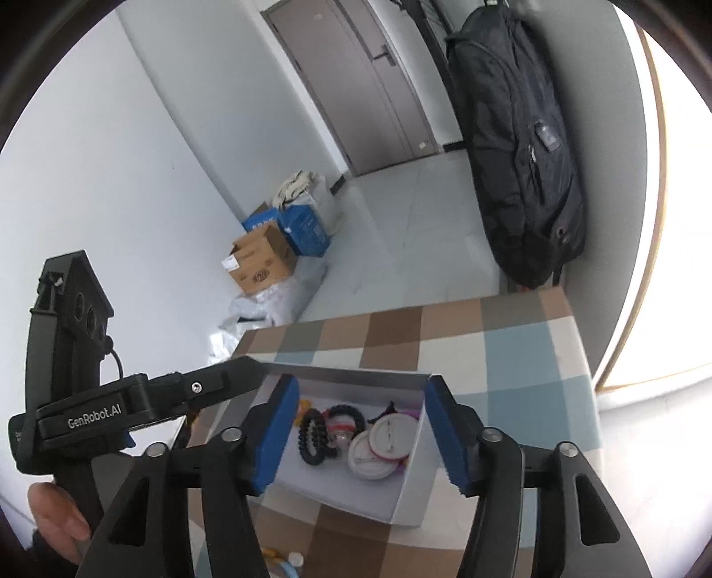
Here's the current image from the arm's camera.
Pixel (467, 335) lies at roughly 24.8 cm from the camera.
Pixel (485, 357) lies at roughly 22.2 cm from the camera.
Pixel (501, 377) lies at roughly 20.1 cm from the camera.
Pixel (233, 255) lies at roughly 108.0 cm from the camera.
